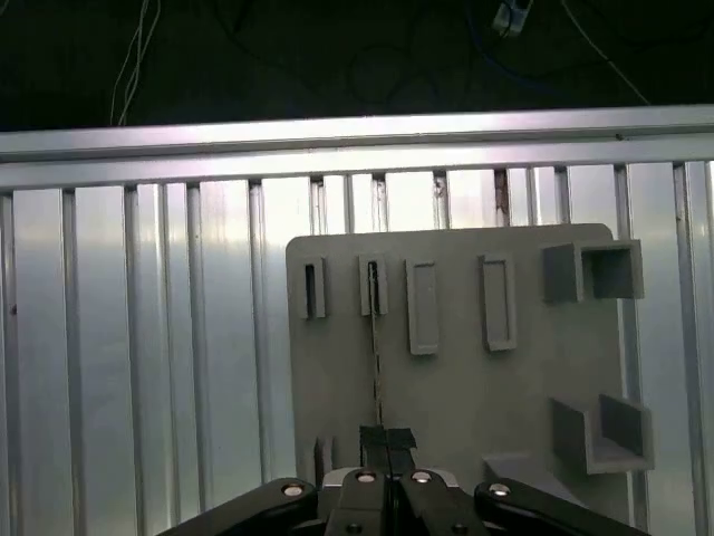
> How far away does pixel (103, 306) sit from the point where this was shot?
11.0 inches.
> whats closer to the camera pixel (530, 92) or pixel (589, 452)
Pixel (589, 452), by the look of it.
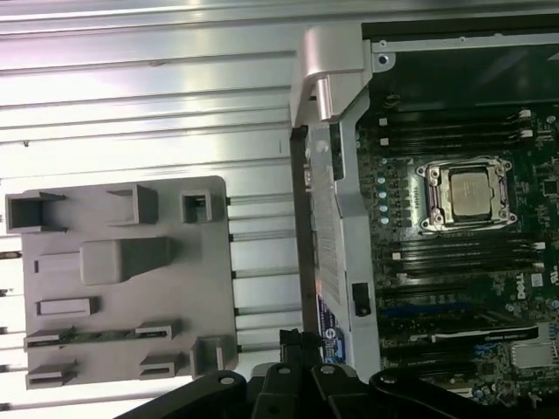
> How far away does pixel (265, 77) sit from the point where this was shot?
14.9 inches.
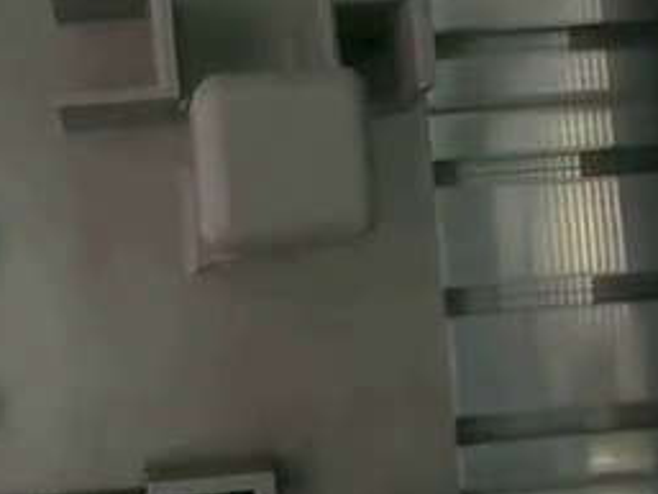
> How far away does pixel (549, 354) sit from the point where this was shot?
13.0 inches.
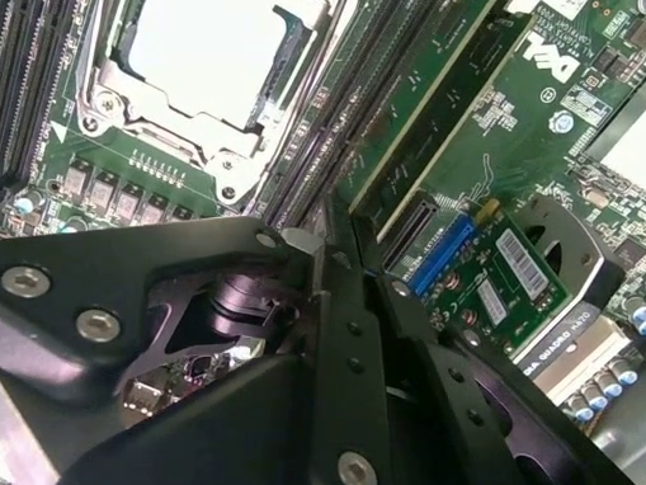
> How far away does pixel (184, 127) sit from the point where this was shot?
7.0 inches.
